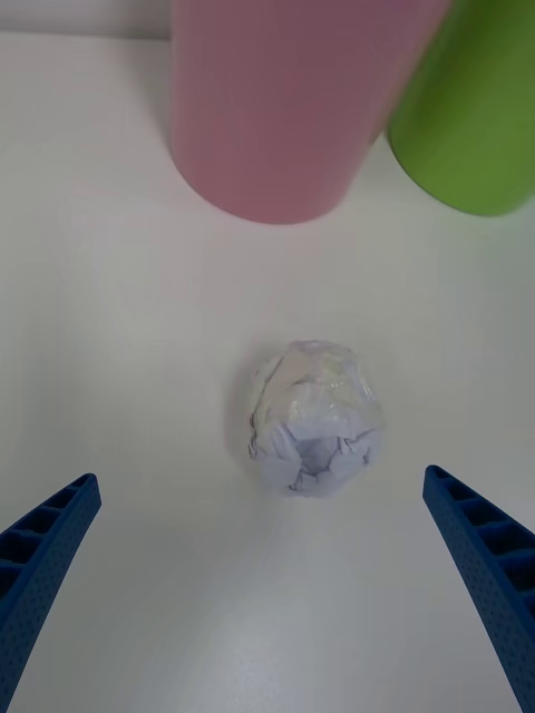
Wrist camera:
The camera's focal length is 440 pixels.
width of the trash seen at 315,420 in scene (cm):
7
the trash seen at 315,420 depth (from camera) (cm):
20
